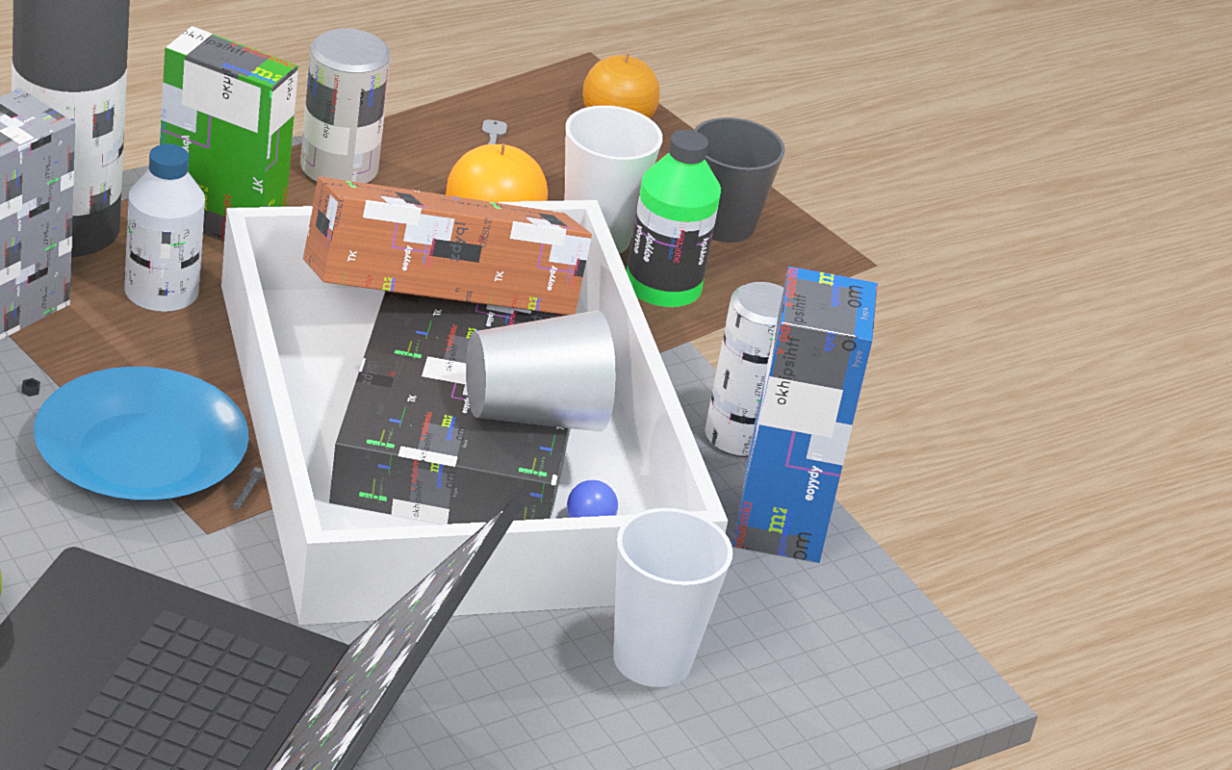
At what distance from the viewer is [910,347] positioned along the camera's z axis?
4011 millimetres

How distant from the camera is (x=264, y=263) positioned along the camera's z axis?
91.57 inches

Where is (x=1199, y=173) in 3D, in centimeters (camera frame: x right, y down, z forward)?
(88.9, -32.2, 447.9)

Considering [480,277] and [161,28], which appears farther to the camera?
[161,28]

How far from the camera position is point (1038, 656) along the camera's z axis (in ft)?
11.610

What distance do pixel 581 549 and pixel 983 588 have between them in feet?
5.382

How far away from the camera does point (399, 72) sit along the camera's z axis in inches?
172.90

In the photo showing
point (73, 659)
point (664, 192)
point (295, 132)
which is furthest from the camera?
point (295, 132)

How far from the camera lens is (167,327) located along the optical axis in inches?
90.20

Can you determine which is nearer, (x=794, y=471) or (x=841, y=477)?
(x=794, y=471)

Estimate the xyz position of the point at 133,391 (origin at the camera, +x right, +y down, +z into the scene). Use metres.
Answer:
(-0.362, 0.005, 2.202)

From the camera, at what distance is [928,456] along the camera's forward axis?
150.51 inches

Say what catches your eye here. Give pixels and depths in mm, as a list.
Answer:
- plate (141, 433): 2178 mm
- cup (544, 372): 2122 mm

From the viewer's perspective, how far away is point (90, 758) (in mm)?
1899

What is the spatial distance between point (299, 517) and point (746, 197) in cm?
59.7

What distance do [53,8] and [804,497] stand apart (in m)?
0.671

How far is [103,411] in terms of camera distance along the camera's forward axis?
7.177 feet

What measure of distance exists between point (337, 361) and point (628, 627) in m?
0.393
